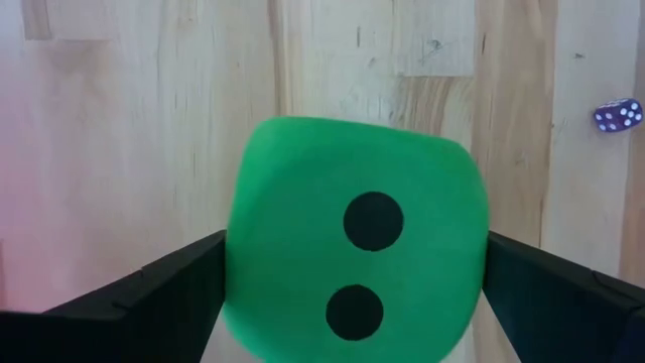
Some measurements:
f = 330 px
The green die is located two centimetres from the end effector's fingertips.
